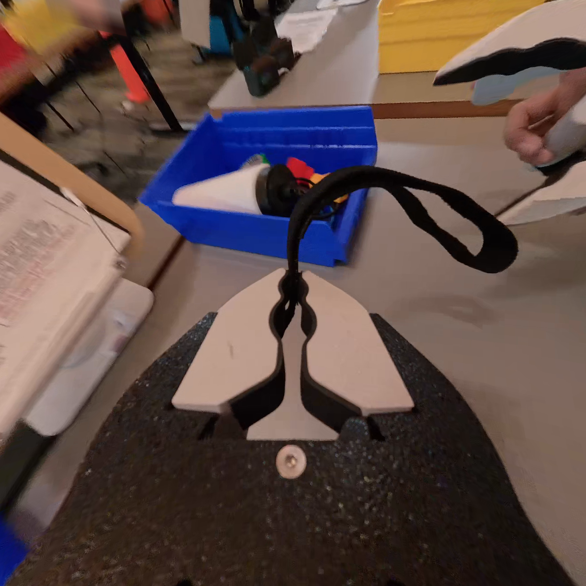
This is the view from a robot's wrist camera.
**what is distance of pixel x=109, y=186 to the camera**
The picture puts pixel x=109, y=186 at a depth of 1942 millimetres.

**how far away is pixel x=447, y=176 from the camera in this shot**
From the viewpoint of this photo, pixel x=447, y=176 is 382 millimetres away.

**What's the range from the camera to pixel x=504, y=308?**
The camera sees pixel x=504, y=308 at a depth of 276 millimetres.

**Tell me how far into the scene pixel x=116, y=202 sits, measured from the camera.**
From the lens, pixel x=116, y=202 is about 310 millimetres away.

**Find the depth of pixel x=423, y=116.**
Looking through the camera, pixel x=423, y=116 is about 472 millimetres away.

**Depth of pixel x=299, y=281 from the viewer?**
The camera is separated from pixel x=299, y=281 by 120 millimetres.

